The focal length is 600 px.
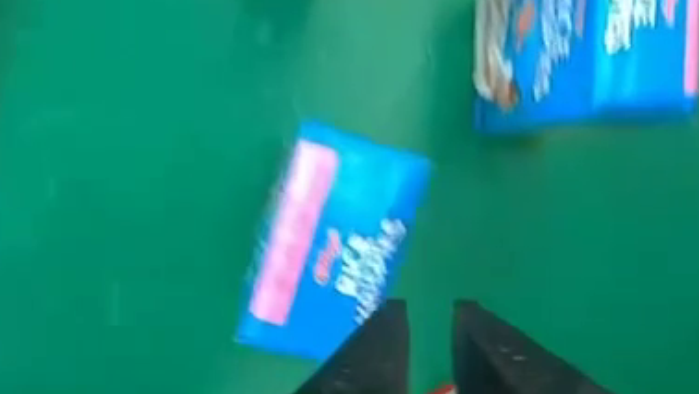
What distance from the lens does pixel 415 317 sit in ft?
1.027

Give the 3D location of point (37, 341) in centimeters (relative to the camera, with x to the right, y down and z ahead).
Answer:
(-14.6, 6.8, 28.4)

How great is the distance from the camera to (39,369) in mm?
285

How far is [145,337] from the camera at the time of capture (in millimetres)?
292

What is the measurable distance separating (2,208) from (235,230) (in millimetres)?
105

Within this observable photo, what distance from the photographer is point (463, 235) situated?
316mm

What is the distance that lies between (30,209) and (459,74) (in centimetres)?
21.8

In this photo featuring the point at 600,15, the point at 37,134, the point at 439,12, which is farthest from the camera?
the point at 439,12

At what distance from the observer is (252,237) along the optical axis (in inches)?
11.76

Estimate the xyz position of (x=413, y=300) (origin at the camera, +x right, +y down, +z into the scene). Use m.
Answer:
(0.034, 0.054, 0.312)

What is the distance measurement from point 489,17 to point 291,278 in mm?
168

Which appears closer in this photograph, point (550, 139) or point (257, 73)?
point (257, 73)

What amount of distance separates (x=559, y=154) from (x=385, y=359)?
0.271 metres

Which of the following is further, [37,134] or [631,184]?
[631,184]

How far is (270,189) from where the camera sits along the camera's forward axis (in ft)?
0.981

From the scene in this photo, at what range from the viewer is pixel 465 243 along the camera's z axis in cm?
31.6

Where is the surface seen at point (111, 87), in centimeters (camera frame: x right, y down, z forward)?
(-11.0, -5.1, 28.6)

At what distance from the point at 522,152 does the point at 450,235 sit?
0.060 m

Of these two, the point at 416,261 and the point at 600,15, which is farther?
the point at 416,261

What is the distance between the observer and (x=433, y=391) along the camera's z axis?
0.316 m

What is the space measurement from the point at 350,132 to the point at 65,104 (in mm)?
134

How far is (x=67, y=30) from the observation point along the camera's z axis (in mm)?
282

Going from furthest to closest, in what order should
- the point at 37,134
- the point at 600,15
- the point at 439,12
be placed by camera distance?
the point at 439,12
the point at 37,134
the point at 600,15
